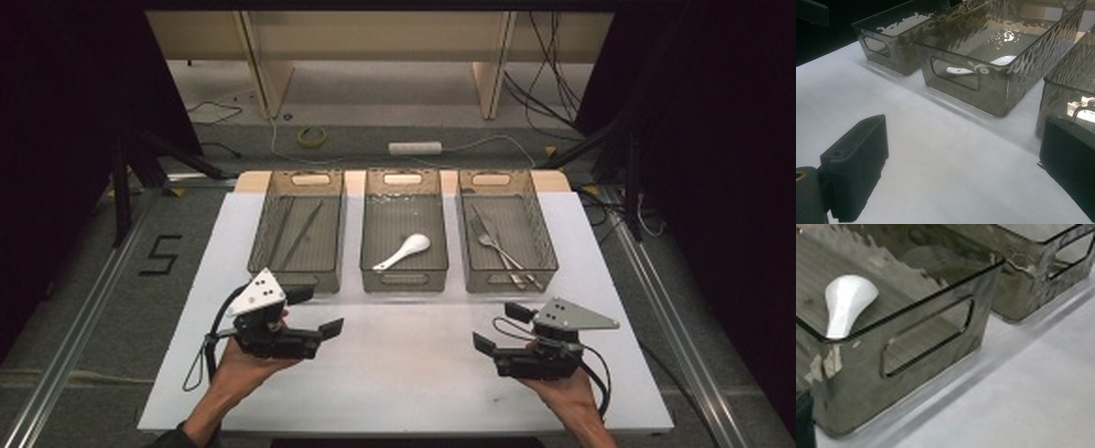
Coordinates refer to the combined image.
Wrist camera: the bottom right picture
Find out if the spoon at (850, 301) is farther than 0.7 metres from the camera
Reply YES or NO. NO
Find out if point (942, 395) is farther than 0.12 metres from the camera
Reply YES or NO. YES
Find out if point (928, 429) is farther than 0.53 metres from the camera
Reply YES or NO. NO
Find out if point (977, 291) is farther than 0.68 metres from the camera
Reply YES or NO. NO
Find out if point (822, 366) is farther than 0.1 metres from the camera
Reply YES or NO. YES
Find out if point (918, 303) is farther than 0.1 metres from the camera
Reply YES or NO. YES
